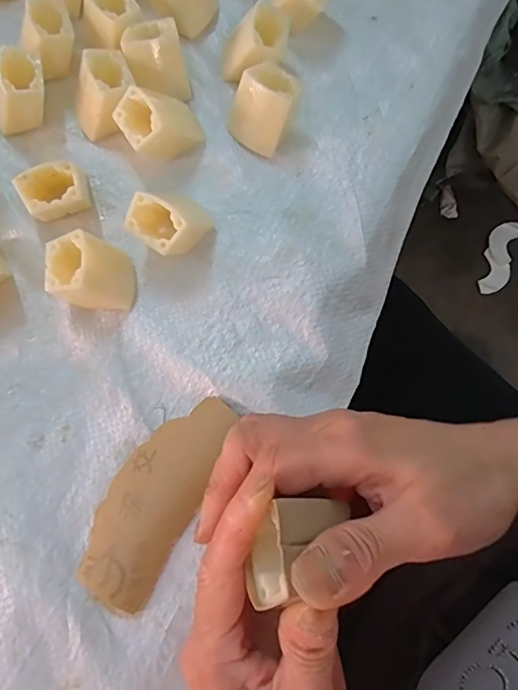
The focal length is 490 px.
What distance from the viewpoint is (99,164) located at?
0.318 m

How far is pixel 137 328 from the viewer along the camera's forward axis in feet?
0.948

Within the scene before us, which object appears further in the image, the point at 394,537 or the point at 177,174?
the point at 177,174

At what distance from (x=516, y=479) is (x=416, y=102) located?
10.22 inches

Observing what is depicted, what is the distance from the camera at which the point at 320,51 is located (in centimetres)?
33.7

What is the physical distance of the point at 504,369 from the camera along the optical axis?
1.011 metres

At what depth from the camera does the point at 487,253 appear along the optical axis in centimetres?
107.4

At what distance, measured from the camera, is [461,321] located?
1.038 metres

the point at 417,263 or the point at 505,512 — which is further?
the point at 417,263

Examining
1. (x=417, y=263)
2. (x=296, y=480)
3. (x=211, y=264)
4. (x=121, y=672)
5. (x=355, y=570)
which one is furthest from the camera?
(x=417, y=263)

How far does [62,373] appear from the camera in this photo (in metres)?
0.285

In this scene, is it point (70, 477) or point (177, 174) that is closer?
point (70, 477)

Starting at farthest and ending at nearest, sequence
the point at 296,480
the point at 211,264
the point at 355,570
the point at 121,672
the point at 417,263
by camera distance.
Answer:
the point at 417,263 > the point at 211,264 > the point at 121,672 > the point at 296,480 > the point at 355,570

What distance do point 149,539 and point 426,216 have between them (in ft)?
3.322

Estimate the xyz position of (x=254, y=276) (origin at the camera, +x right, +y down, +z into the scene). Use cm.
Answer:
(-0.3, -4.2, 29.8)

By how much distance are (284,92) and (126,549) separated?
0.275 meters

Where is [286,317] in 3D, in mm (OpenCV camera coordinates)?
(17, -16, 292)

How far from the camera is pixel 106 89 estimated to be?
0.968 feet

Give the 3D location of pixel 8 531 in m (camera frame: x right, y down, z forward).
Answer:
(-0.133, 0.099, 0.259)

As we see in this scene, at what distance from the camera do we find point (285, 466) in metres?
0.184

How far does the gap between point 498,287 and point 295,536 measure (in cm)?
104.5

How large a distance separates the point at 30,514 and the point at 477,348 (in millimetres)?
969

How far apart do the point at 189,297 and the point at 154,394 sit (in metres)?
0.063
